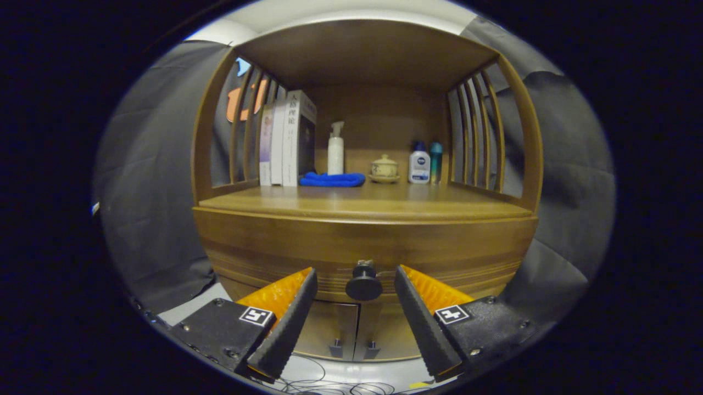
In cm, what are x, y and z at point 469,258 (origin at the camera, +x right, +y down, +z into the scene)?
(14.0, 8.3, 17.6)

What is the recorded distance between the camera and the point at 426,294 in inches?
3.74

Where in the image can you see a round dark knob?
(363, 284)

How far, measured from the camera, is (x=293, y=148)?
16.89 inches

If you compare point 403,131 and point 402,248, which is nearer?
point 402,248

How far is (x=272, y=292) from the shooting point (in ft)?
0.30

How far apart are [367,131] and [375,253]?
52.0 cm

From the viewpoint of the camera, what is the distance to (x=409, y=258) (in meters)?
0.18

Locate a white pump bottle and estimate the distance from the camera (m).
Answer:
[335, 151], 0.536 m

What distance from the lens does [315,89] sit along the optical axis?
531mm

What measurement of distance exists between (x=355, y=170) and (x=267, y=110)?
1.217 ft

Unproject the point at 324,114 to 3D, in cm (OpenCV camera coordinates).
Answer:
(-11.7, -35.3, 56.5)

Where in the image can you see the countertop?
(362,202)

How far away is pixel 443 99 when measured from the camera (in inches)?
20.12

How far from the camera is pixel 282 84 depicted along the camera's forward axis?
0.45 m

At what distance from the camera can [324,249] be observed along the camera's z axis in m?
0.18

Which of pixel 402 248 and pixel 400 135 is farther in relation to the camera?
pixel 400 135

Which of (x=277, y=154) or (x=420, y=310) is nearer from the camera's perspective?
(x=420, y=310)

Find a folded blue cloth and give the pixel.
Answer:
[333, 179]

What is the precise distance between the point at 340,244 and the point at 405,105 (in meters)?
0.61

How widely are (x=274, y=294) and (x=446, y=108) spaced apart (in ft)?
2.44

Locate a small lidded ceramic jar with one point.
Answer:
(384,167)
